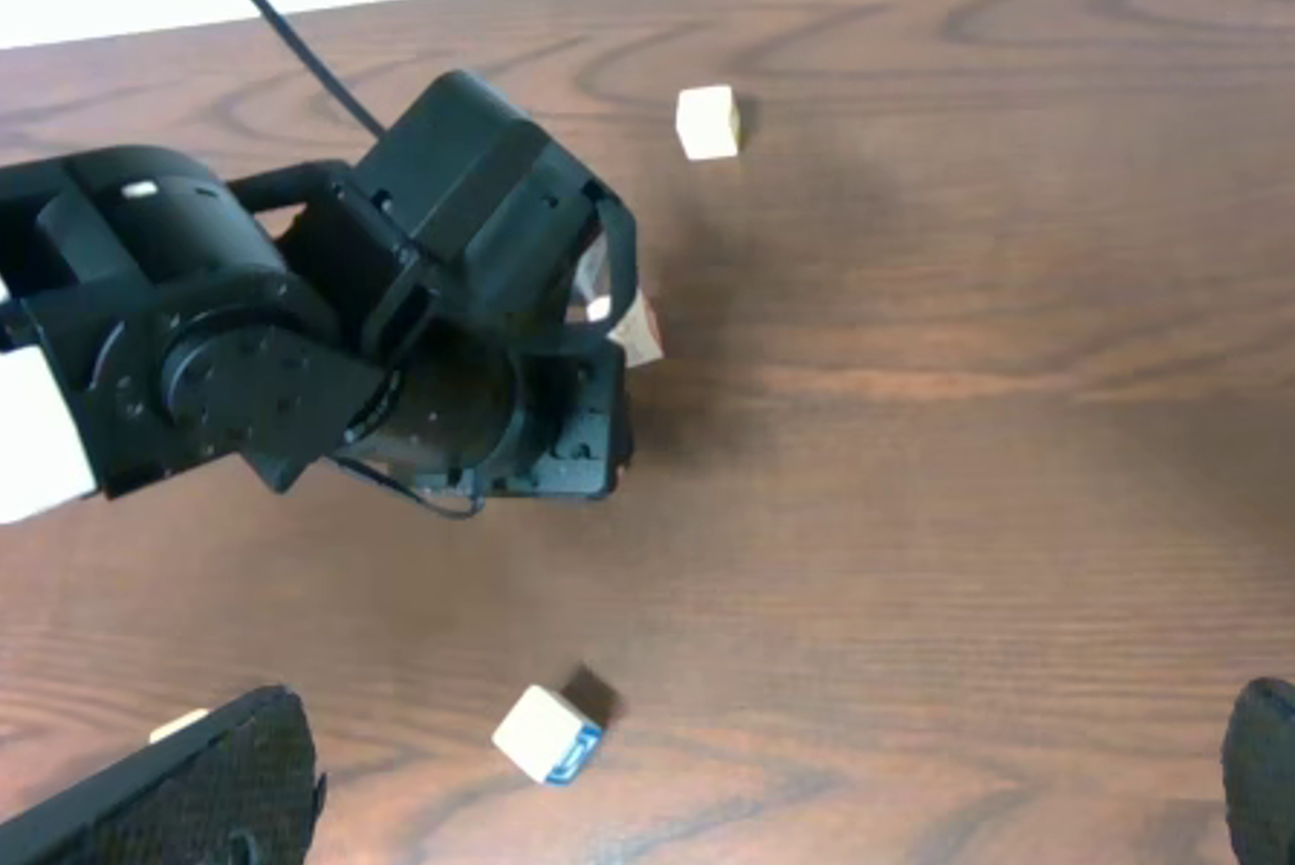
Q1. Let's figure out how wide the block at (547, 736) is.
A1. Around 0.039 meters across.

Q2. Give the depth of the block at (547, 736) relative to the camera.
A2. Approximately 0.408 meters.

